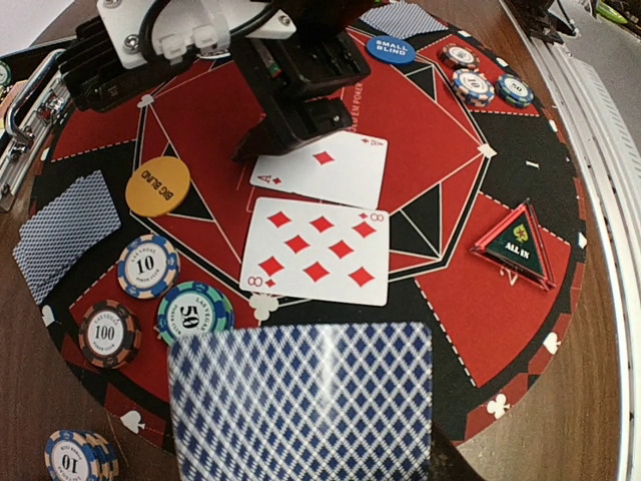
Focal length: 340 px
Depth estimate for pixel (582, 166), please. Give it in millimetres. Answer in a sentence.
From the viewpoint of this photo, pixel (582, 166) is 254 mm away.
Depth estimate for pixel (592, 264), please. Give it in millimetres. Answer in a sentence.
From the viewpoint of this photo, pixel (592, 264) is 215 mm away.
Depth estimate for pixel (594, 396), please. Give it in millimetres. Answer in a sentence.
From the viewpoint of this photo, pixel (594, 396) is 174 mm away.
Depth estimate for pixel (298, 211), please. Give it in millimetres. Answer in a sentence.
From the viewpoint of this photo, pixel (298, 211) is 208 mm away.
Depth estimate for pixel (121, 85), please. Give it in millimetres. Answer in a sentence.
From the viewpoint of this photo, pixel (121, 85) is 96 mm away.
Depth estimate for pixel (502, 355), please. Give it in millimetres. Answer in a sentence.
From the viewpoint of this photo, pixel (502, 355) is 182 mm away.
